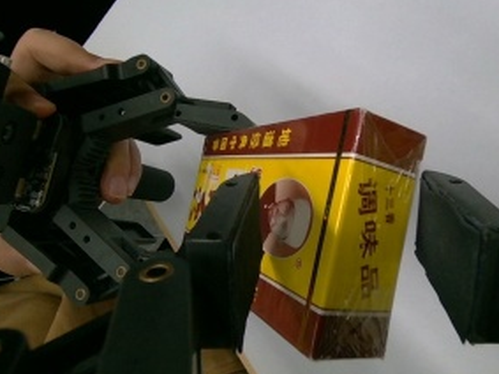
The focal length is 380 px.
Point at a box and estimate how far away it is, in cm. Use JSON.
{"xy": [335, 161], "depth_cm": 10.8}
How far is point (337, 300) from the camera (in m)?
0.10
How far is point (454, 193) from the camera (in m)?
0.09
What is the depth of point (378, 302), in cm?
11.1
